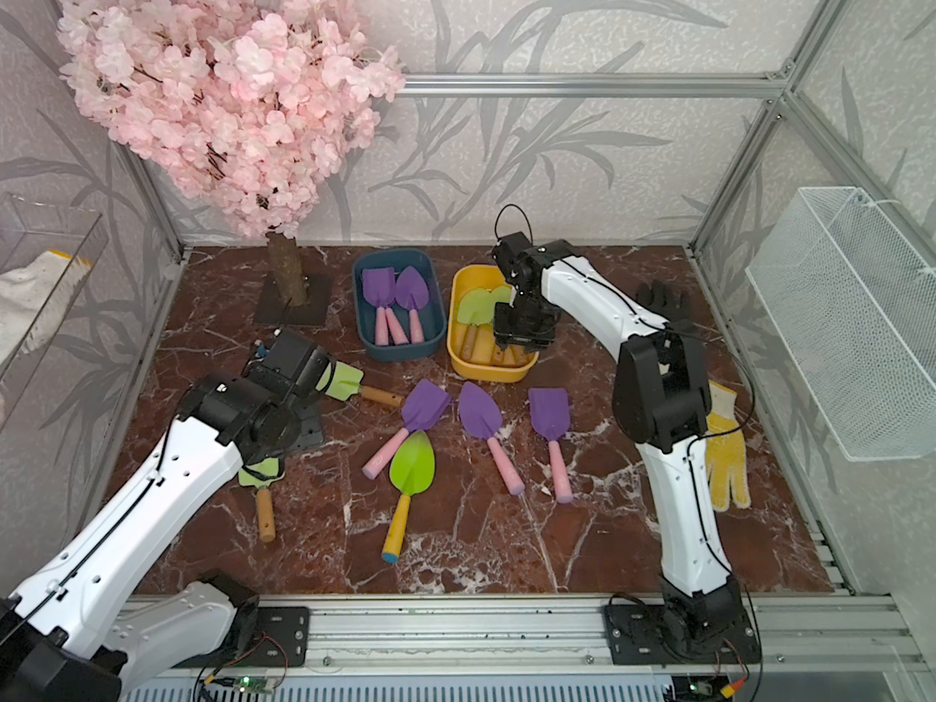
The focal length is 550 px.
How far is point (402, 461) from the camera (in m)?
0.908
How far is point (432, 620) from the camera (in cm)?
78.2
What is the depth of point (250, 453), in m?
0.520
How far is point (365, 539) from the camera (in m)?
0.839
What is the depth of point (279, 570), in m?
0.810
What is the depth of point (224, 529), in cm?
84.8
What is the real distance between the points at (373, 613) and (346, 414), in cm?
31.2
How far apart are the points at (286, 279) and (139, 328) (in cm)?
34.8
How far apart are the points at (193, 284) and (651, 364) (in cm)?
93.0
